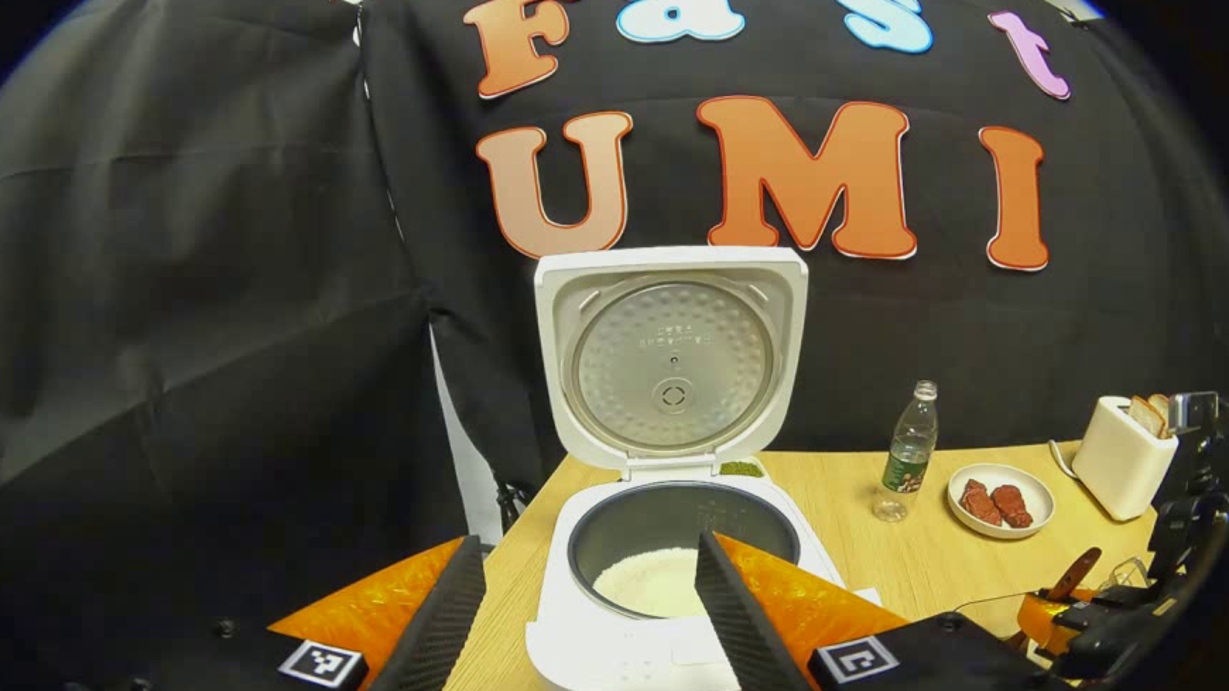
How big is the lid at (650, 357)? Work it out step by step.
Real span ≈ 23.7 cm
Edges: (544, 362), (797, 351)
Span in pixels = √((797 - 544)² + (362 - 351)²) = 253 px
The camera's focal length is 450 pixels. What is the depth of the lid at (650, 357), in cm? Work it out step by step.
Depth = focal length × real span / span in pixels = 450 × 23.7 / 253 = 42.2 cm
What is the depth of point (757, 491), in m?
0.431
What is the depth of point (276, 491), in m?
0.599
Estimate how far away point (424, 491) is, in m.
1.022
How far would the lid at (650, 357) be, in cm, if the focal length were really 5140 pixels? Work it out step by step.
Depth = focal length × real span / span in pixels = 5140 × 23.7 / 253 = 481.5 cm
